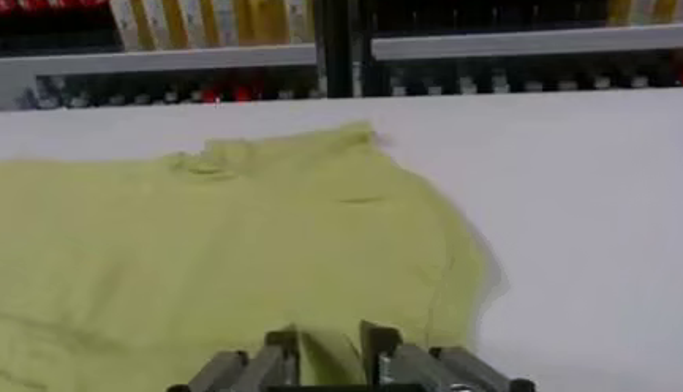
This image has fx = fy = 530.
**What depth does the camera see the shirt near <125, 261> at, in inches?**
Maybe 13.9 inches.

**How far would I have to move to get from the spot at <377, 82> to the shirt near <125, 261> in a straight line, in inches?**
About 30.7 inches.

**distance from camera to the spot at <666, 248>, in inches?**
Depth: 13.0 inches.

**From the camera, how far is the spot at <645, 7>, in inches?**
38.1 inches or so.

